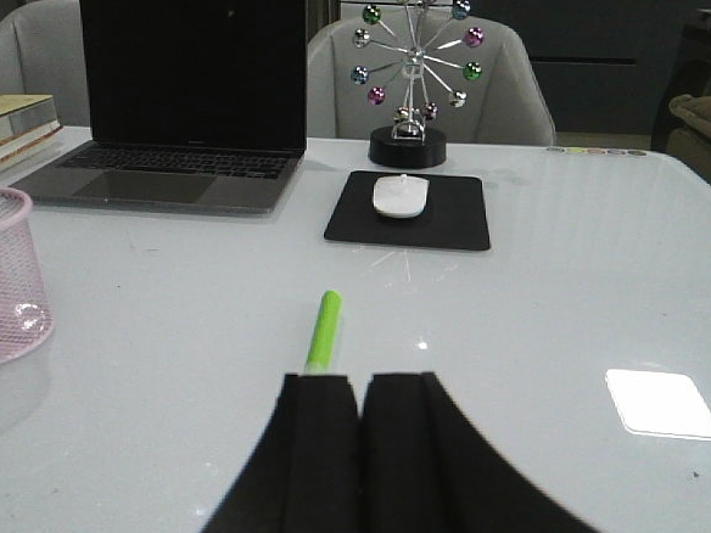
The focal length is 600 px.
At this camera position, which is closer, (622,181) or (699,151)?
(622,181)

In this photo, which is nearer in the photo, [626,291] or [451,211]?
[626,291]

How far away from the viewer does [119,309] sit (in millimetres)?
473

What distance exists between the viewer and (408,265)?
1.786ft

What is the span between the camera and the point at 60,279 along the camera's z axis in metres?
0.514

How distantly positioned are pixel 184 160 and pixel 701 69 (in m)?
1.769

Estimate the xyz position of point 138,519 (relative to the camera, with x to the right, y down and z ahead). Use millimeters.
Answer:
(-109, 127, 305)

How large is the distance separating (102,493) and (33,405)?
9.5 cm

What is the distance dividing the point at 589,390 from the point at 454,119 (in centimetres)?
70.8

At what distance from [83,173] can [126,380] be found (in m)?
0.404

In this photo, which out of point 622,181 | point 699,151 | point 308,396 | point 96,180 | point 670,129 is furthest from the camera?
point 670,129

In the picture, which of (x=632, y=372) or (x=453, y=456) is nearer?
(x=453, y=456)

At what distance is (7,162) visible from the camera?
747 millimetres

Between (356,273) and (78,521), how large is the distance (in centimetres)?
29.4

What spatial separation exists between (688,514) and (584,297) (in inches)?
8.46

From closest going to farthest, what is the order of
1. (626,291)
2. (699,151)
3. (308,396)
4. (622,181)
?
(308,396) → (626,291) → (622,181) → (699,151)

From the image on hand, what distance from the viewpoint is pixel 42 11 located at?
1.144 m

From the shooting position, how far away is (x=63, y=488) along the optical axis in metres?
0.320

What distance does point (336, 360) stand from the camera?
42.0cm

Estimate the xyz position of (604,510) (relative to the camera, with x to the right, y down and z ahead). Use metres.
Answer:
(0.128, 0.126, 0.315)

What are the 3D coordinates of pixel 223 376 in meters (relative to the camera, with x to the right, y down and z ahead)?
(-0.089, 0.074, 0.403)

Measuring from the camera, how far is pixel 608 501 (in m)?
0.320

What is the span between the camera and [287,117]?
80.0 centimetres
